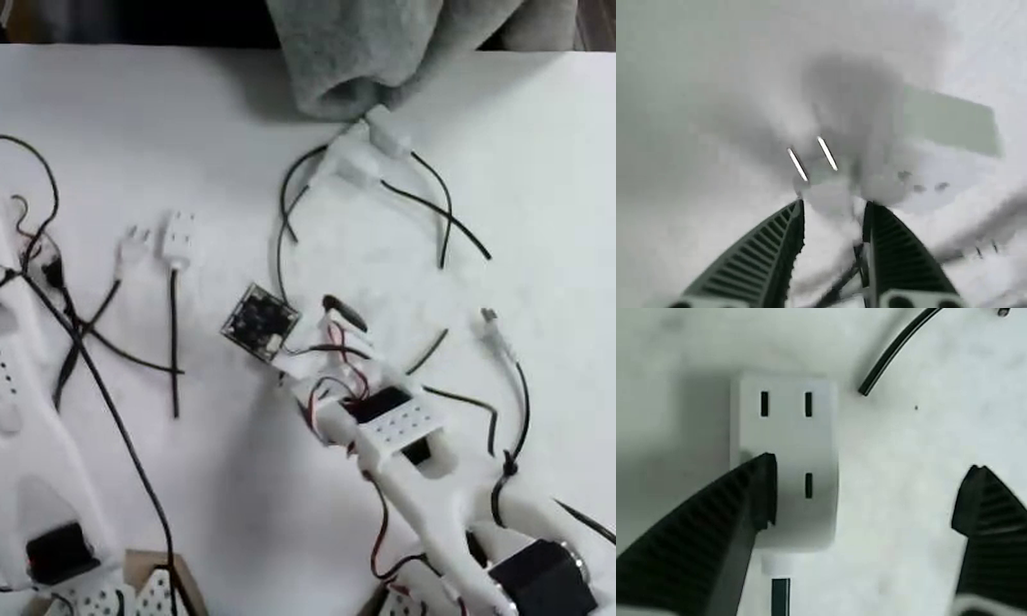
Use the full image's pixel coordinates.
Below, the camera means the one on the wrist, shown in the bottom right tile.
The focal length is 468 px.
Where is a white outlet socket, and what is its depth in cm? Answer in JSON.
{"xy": [791, 434], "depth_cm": 13.8}
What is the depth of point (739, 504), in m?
0.109
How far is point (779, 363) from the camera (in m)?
0.153
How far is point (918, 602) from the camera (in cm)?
15.6
